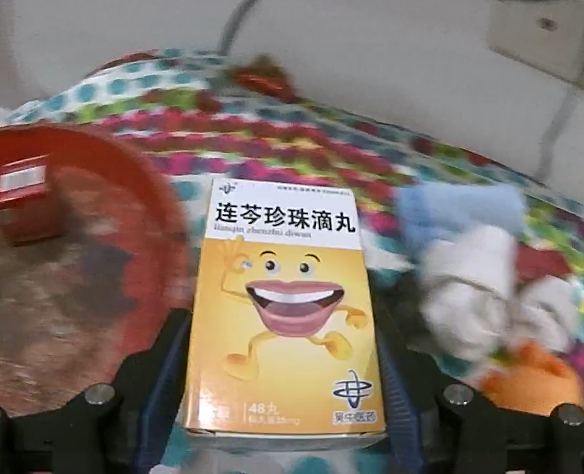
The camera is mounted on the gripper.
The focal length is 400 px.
**What distance is the yellow medicine box near column 282, row 314 from the camera at in metres? No need to be exact.**
It's about 0.11 metres away.

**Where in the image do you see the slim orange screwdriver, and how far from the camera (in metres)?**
I can't find the slim orange screwdriver in this picture.

**does the pale blue cloth sit closer to the lens than the surface at column 296, row 389 does**
no

